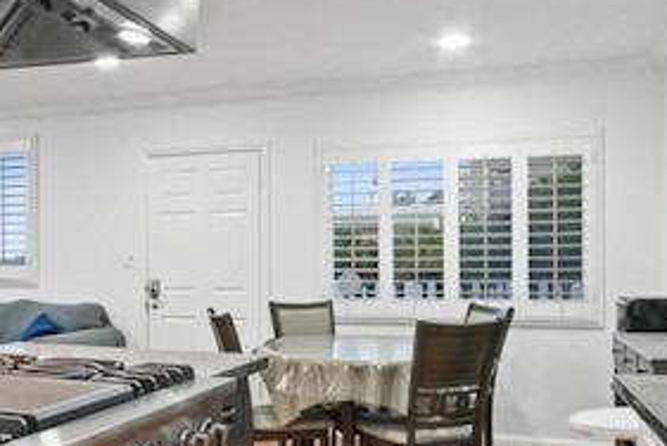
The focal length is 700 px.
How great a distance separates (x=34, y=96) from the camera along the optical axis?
207 inches

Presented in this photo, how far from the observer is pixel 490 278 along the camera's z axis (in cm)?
464

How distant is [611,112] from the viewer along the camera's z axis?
4.52m

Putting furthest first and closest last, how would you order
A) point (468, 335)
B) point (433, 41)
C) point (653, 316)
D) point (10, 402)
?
1. point (433, 41)
2. point (653, 316)
3. point (468, 335)
4. point (10, 402)

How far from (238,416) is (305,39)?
2.72 m

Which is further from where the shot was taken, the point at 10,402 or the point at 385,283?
the point at 385,283

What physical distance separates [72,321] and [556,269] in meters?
3.39

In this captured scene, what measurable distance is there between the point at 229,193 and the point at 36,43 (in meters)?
3.42

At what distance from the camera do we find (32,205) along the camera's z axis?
219 inches

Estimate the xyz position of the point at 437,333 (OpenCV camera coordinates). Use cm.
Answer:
(41, 45, 283)

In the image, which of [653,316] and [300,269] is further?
[300,269]

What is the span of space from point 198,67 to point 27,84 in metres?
1.34

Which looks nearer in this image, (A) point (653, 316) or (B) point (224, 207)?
(A) point (653, 316)

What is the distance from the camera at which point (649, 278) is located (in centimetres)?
440

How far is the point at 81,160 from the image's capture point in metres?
5.47

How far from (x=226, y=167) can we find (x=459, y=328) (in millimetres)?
2783

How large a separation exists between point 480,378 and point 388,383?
404 mm

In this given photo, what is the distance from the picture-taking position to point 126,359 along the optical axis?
1.85 metres

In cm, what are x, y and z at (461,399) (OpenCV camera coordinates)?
(55, 78, 309)

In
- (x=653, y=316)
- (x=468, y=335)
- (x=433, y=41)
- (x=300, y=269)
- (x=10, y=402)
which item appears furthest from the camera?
(x=300, y=269)

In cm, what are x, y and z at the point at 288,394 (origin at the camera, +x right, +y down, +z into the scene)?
(-21, 80, 319)

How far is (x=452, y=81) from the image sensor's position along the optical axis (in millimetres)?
4784

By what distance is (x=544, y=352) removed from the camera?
4529mm
